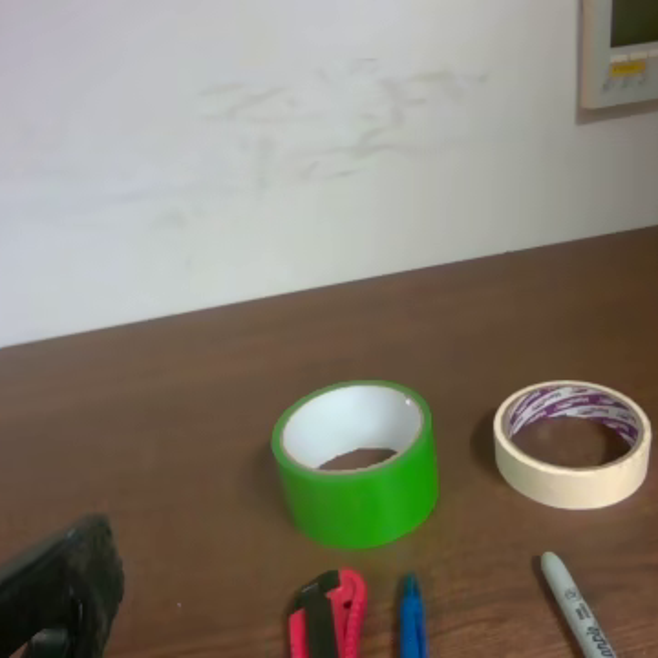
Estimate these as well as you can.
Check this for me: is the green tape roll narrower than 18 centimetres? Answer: yes
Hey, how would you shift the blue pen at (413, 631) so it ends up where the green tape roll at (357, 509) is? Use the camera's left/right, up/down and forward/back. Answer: left: 2.9 centimetres, then up: 4.2 centimetres, then forward: 4.2 centimetres
